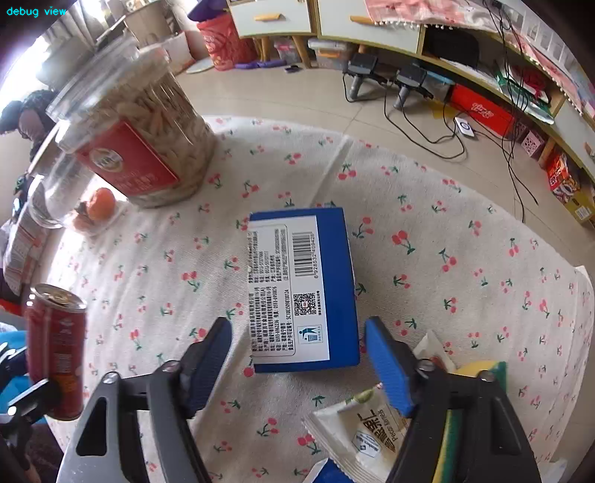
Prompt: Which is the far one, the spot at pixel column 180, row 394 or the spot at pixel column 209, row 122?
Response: The spot at pixel column 209, row 122

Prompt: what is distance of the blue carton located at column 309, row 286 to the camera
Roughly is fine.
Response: 0.12 m

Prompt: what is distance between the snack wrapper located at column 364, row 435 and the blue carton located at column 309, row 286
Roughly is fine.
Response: 0.09 m

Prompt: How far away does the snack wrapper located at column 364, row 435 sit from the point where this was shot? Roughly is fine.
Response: 0.10 m

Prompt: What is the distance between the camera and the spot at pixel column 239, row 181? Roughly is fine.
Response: 0.17 m

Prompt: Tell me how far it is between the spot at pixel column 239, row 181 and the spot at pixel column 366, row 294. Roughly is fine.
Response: 0.13 m

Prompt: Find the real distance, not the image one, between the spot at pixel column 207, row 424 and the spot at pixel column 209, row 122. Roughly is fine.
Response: 0.28 m

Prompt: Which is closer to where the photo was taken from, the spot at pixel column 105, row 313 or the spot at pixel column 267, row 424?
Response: The spot at pixel column 267, row 424

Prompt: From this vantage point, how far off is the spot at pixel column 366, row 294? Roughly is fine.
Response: 0.14 m

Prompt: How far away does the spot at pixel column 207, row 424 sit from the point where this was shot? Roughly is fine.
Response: 0.12 m

